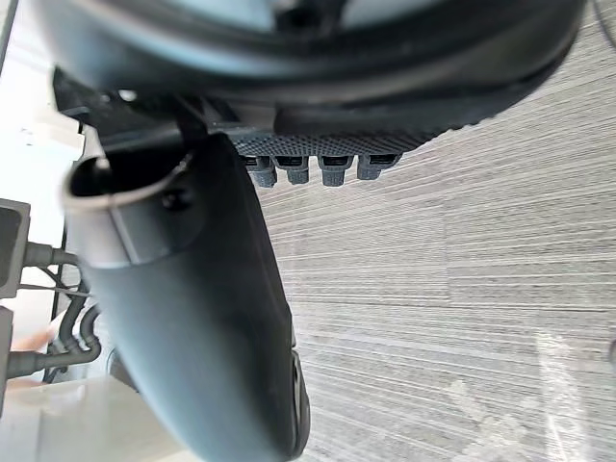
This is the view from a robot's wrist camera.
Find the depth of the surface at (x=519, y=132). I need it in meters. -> About 0.592 m.
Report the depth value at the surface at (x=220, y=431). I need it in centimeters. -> Its depth is about 6.1 cm.
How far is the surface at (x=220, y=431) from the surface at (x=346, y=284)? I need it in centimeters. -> 77.1 cm or so.
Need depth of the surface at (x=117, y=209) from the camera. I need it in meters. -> Around 0.045 m.
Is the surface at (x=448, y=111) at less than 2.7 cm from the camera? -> nope
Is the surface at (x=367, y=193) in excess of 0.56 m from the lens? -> yep
